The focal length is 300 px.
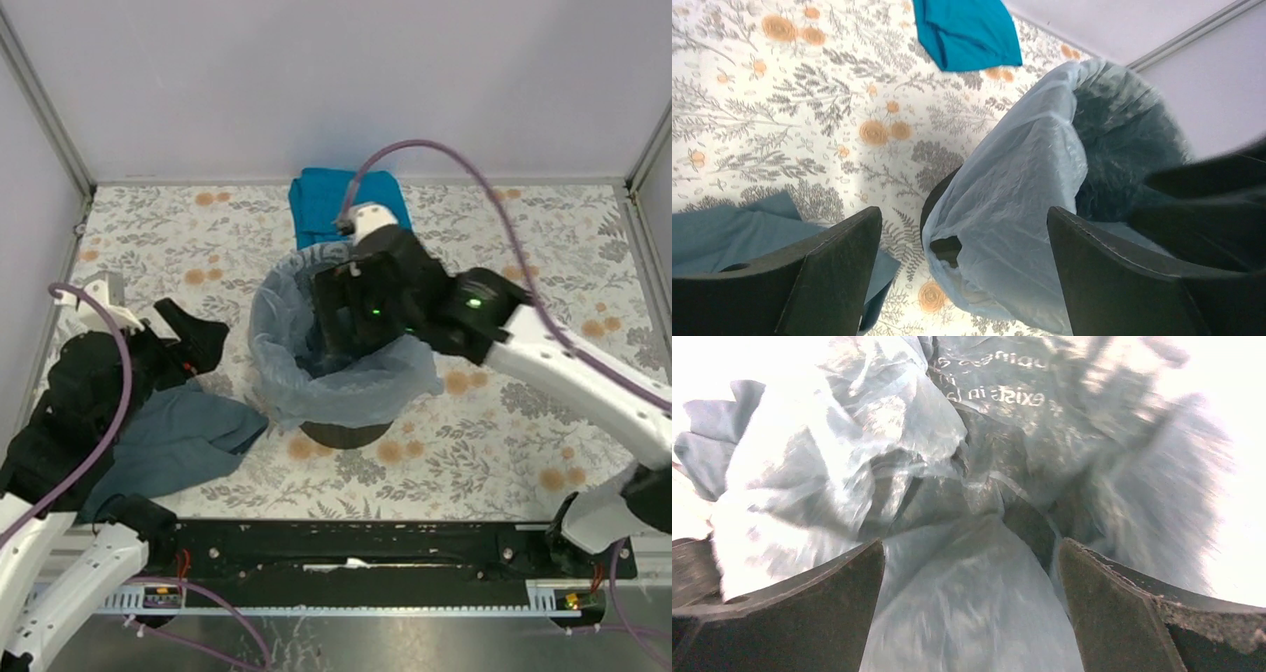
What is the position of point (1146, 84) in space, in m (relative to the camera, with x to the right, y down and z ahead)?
(0.177, -0.088, 0.301)

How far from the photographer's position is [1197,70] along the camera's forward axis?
31.55 inches

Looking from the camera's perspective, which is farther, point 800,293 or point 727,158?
point 727,158

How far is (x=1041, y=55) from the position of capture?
2.319 feet

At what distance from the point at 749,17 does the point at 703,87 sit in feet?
0.377

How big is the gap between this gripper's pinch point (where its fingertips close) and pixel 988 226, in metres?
0.089

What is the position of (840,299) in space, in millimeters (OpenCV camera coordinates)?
(-44, 43, 101)

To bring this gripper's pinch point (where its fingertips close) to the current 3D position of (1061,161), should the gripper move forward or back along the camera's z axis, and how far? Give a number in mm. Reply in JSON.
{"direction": "forward", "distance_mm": 48}

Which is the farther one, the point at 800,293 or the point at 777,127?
the point at 777,127

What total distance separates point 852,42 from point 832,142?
16.6 centimetres

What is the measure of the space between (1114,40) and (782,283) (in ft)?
3.170

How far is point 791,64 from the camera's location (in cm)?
39.1

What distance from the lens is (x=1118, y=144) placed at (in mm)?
345

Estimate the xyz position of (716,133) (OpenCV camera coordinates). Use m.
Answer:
(-0.278, -0.042, 0.326)

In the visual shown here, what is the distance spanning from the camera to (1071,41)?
0.802 m

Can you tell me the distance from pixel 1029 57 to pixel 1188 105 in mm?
485

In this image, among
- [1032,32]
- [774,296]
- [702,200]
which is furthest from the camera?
[1032,32]

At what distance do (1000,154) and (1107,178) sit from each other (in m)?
0.196

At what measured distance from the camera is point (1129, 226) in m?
0.227

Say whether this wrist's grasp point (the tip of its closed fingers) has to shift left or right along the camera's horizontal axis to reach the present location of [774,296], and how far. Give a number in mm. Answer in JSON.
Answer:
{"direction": "left", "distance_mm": 42}

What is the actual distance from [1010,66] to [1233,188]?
466 mm

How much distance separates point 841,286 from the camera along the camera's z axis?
0.101 metres

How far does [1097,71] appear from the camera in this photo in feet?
0.870

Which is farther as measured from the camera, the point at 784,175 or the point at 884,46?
the point at 884,46

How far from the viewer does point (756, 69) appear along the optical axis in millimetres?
366

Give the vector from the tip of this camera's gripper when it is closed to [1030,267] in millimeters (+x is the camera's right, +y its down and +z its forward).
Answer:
(44, 49, 62)

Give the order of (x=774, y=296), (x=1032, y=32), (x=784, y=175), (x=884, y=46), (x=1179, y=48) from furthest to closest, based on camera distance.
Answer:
1. (x=1179, y=48)
2. (x=1032, y=32)
3. (x=884, y=46)
4. (x=784, y=175)
5. (x=774, y=296)
